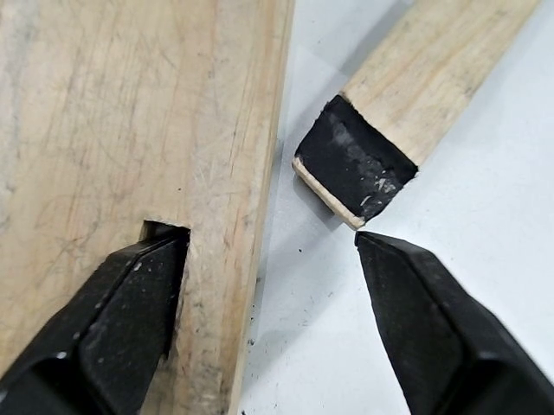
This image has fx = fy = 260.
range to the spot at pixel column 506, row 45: 9.7 cm.
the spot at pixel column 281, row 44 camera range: 9.9 cm.
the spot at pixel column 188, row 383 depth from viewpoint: 8.3 cm.
